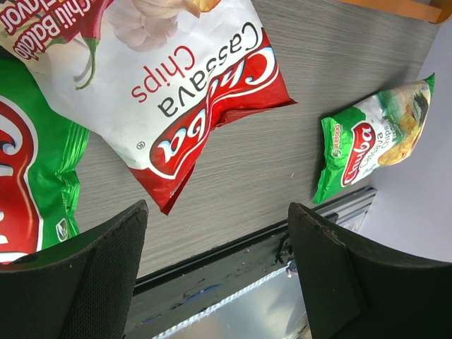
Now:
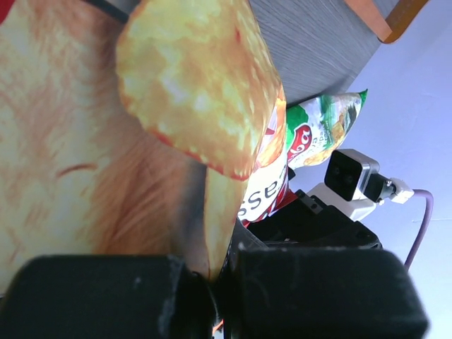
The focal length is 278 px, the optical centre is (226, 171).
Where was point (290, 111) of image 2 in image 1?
[343, 113]
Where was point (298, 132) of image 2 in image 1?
[356, 131]
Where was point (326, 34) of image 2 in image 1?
[357, 37]
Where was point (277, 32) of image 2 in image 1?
[301, 49]
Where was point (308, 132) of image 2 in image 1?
[369, 129]
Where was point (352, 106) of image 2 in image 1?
[419, 94]
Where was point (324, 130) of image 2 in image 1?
[390, 124]
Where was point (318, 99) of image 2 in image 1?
[374, 96]
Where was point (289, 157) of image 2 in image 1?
[355, 158]
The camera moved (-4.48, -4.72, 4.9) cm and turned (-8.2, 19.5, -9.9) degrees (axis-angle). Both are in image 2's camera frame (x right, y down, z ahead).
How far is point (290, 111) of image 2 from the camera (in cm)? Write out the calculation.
In image 1: (343, 113)
Lens distortion: small
With the camera's turn undone = (343, 113) rotated by (8.2, -19.5, 9.9) degrees = (256, 89)
Disparity in x = 256 - 290 = -34 px
Pixels from centre = 256 - 226 = 30 px
Depth = (focal length · move right - pixels from centre · move ahead) / disparity = (278 · (-4.48) - 30 · 4.9) / (-34) = (-1245.44 - 147) / (-34) = -1392.44 / (-34) = 41.0 cm
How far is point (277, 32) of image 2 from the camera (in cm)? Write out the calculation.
In image 1: (301, 49)
Lens distortion: small
With the camera's turn undone = (301, 49) rotated by (8.2, -19.5, 9.9) degrees = (231, 12)
Disparity in x = 231 - 277 = -46 px
Pixels from centre = 231 - 226 = 5 px
Depth = (focal length · move right - pixels from centre · move ahead) / disparity = (278 · (-4.48) - 5 · 4.9) / (-46) = (-1245.44 - 24.5) / (-46) = -1269.94 / (-46) = 27.6 cm
